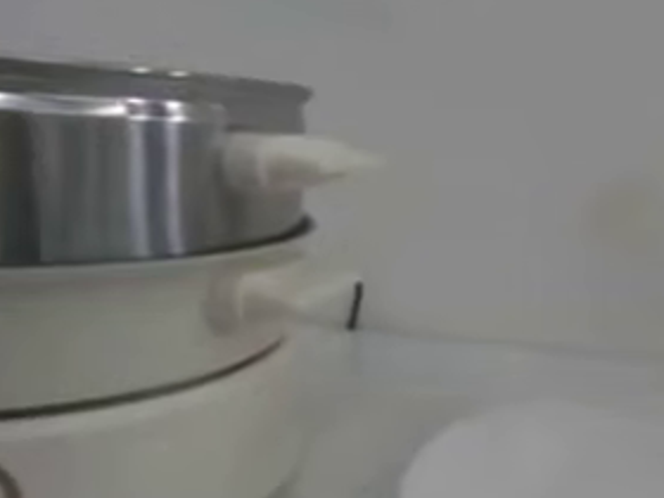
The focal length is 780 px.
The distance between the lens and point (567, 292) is 70.7 centimetres.
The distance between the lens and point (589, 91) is 68.2 centimetres.
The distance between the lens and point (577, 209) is 69.5 centimetres.
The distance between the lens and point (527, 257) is 71.4 centimetres.
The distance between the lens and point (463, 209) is 72.7 centimetres.
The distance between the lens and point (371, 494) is 44.2 centimetres.
